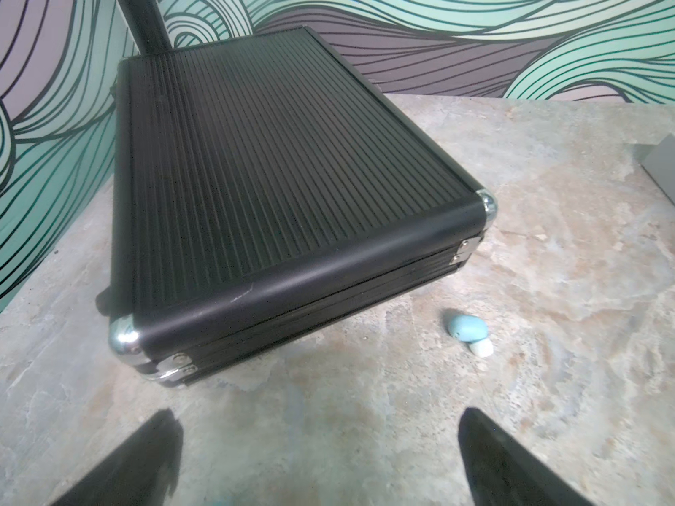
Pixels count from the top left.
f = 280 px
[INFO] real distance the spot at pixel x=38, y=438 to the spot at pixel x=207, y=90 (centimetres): 26.3
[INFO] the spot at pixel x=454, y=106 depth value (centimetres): 36.4
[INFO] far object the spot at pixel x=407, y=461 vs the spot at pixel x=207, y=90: spot at pixel x=207, y=90
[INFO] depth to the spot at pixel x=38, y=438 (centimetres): 14.5
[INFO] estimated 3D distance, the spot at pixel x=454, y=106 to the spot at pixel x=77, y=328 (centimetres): 42.9
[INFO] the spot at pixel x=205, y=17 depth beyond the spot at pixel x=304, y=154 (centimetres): 15.5
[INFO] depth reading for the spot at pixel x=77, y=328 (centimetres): 18.2
